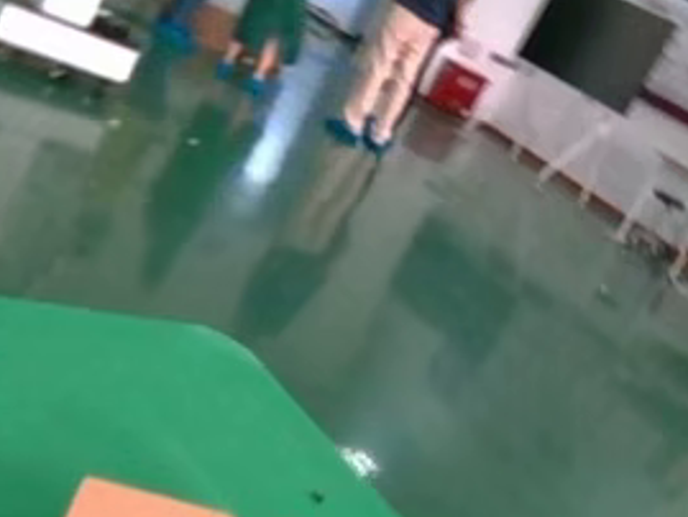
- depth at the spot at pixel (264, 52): 5.42 m
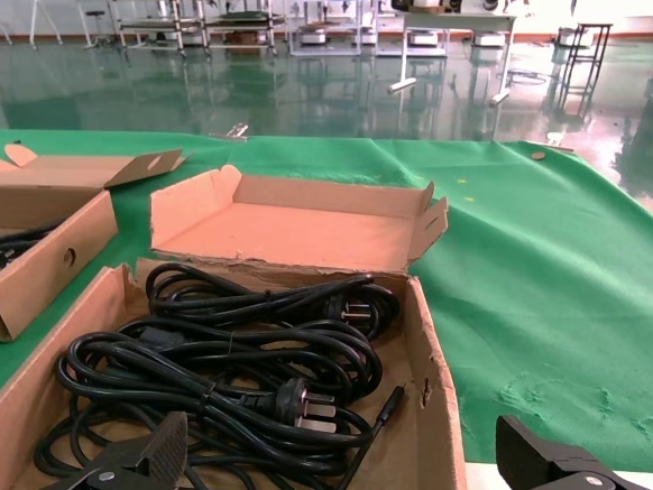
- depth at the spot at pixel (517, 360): 0.32 m
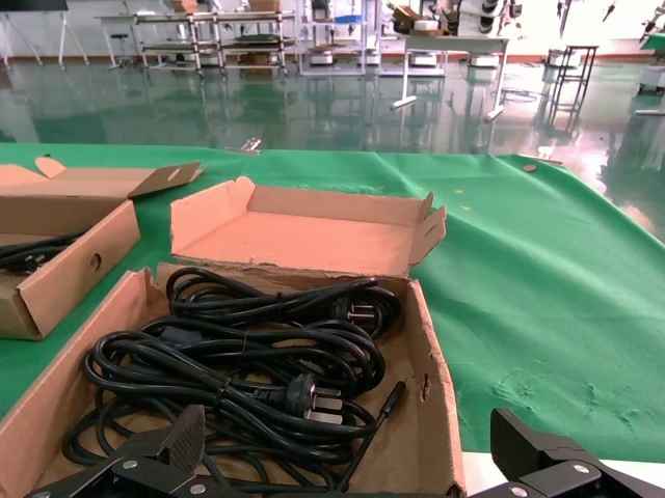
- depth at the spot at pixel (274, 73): 4.74 m
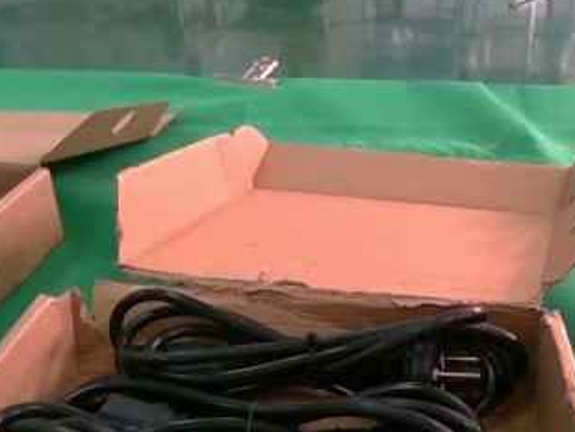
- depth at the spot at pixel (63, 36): 3.54 m
